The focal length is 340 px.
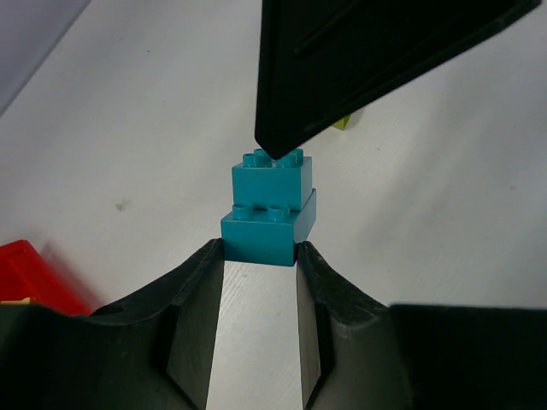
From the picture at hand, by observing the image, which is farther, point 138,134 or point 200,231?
point 138,134

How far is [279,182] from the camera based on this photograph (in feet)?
0.48

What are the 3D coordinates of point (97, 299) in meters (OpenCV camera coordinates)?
(-0.199, 0.103, 0.383)

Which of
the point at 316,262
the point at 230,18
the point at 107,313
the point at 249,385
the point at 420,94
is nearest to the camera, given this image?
the point at 107,313

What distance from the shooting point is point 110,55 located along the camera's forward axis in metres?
0.46

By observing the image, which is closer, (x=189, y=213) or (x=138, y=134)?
(x=189, y=213)

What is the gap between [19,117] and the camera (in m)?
0.47

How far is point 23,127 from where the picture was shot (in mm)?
463

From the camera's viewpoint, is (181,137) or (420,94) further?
(181,137)

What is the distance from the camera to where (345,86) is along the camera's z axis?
0.09 metres

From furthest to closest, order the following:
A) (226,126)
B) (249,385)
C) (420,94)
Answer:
(226,126) → (420,94) → (249,385)

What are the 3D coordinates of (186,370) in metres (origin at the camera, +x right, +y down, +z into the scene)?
(-0.021, 0.041, 0.085)

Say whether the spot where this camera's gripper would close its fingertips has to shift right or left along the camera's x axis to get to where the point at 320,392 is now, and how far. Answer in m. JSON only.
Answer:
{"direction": "right", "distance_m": 0.017}

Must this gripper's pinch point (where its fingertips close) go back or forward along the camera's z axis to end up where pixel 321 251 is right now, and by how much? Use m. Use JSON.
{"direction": "forward", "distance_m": 0.192}

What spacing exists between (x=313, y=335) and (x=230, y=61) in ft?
1.31

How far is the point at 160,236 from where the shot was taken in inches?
15.09

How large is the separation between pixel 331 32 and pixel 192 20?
42.8cm

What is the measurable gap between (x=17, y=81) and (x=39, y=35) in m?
0.08

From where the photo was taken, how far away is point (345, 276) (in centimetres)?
33.2

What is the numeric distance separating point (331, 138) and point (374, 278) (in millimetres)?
155

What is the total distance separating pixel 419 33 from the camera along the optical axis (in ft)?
0.26

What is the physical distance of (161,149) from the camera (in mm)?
408

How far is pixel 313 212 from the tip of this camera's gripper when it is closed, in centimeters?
3.6

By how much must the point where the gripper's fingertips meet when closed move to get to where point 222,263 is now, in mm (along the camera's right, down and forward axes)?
(-15, 6, -7)

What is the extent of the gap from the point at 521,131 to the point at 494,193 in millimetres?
70

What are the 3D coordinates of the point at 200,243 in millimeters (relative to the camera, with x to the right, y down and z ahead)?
(-77, 36, 371)

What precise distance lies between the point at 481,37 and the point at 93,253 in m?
0.42
